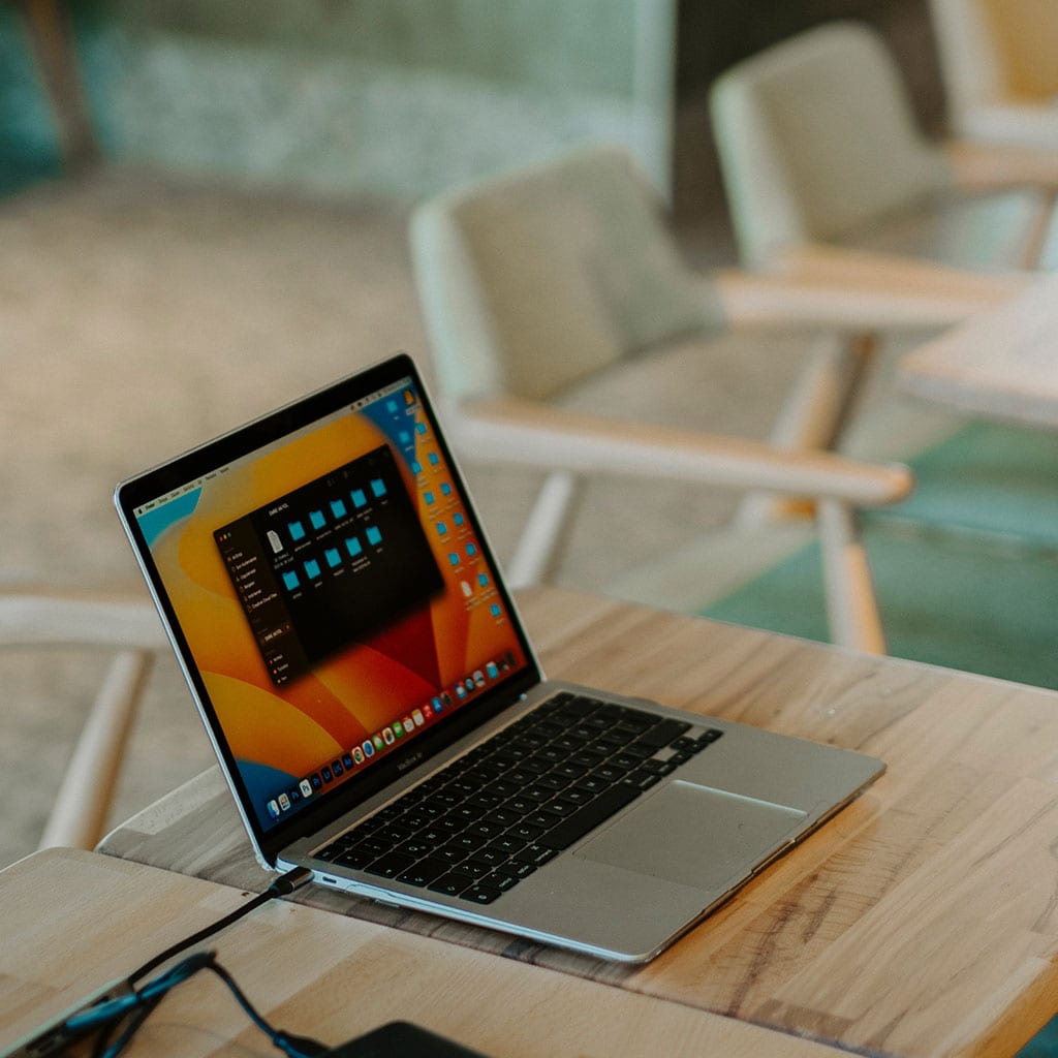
### How far is the laptop keyboard at (519, 797) from where the picture was taken? (Unit: feet) Roughly is fine. Answer in a sentence.
It's 4 feet away.

### distance camera the black keyboard key at (588, 817)
(Unit: feet) Roughly is fine. Answer in a sentence.
The depth is 4 feet.

### Distance of the laptop at (438, 692) from the lens? (Unit: feet) Roughly is fine. Tell me briefly.
Around 5 feet.

### From where the camera stands, is pixel (558, 600) or pixel (503, 845) closer? Answer in a sentence.
It looks like pixel (503, 845) is nearer.

### What is the distance between the camera and pixel (346, 542)? (Unit: feet) Roughly is fine. Tell me briefly.
About 5 feet.

